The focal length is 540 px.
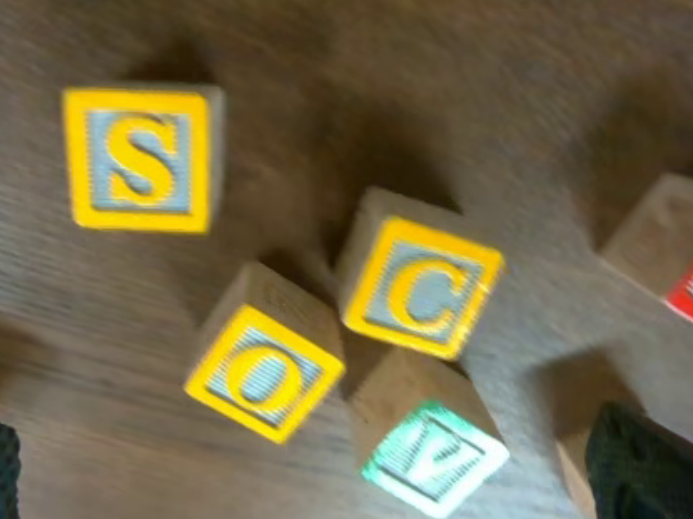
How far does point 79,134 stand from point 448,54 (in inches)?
3.64

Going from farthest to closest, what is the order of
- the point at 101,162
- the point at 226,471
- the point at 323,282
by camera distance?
the point at 226,471 → the point at 323,282 → the point at 101,162

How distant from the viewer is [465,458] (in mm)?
149

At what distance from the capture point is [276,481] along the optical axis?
0.185m

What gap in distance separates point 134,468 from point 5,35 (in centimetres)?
13.9

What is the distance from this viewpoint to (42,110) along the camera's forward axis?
136 millimetres

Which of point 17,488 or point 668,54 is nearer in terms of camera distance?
point 17,488

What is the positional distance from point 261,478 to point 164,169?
118mm

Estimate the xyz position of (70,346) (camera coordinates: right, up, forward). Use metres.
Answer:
(-0.086, -0.027, 0.161)

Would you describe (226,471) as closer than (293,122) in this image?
No

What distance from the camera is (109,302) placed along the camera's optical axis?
0.157 meters

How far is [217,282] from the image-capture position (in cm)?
15.8

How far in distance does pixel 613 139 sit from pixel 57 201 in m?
0.154

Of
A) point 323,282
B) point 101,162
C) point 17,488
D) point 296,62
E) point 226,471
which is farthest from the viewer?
point 226,471

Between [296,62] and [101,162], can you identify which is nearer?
[101,162]

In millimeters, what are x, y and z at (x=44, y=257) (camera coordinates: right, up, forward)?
(-89, 0, 150)

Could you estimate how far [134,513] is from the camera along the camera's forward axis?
7.29 inches

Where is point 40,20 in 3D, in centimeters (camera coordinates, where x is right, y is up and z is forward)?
(-7.8, 6.1, 12.9)

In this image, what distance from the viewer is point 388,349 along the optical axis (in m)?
0.169

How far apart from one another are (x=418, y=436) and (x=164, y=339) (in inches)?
3.13

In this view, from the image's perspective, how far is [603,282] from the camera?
0.553 feet

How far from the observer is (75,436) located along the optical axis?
0.565ft

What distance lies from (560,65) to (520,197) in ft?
0.116
